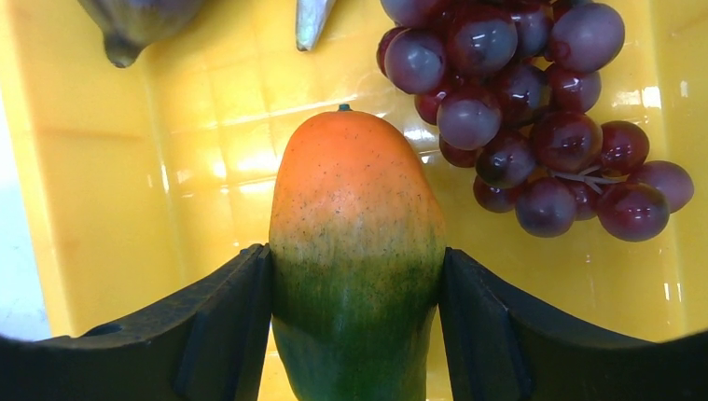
3D dist the point at (416, 92) to the point at (332, 166) (cm) = 3.6
farther from lens, the point at (377, 128) or the point at (218, 396) = point at (377, 128)
true distance the point at (184, 146) to the point at (218, 396) (cm) = 13.8
the point at (377, 128) → the point at (654, 311) length (cm) = 13.6
sensor-to-point at (175, 277) distance (cm) = 19.5
camera depth of the point at (332, 166) (cm) = 12.5
